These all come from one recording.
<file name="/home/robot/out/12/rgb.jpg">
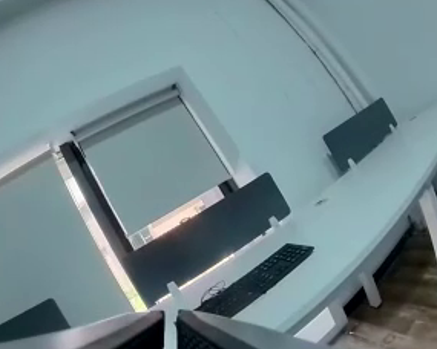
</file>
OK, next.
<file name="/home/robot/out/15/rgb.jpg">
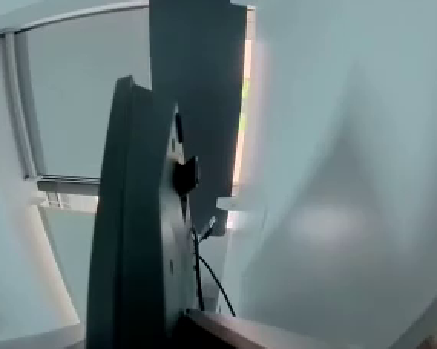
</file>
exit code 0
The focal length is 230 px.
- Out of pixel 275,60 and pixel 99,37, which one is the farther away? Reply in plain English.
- The more distant is pixel 99,37.
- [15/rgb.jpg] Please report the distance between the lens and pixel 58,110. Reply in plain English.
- It's about 83.2 cm away.
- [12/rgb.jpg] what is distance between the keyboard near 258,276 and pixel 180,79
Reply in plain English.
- The distance is about 115.4 cm.
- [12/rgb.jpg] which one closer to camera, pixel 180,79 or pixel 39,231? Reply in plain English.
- Looks like pixel 39,231.
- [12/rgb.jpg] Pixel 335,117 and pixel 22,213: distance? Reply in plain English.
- The distance is about 199.2 cm.
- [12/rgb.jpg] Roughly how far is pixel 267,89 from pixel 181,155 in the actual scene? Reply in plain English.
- It comes to 66.4 cm.
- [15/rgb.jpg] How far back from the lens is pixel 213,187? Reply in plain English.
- I'd say 67.8 cm.
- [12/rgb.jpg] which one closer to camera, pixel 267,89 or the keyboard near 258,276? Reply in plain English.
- That's the keyboard near 258,276.
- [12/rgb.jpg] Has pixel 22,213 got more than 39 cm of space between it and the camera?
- Yes.
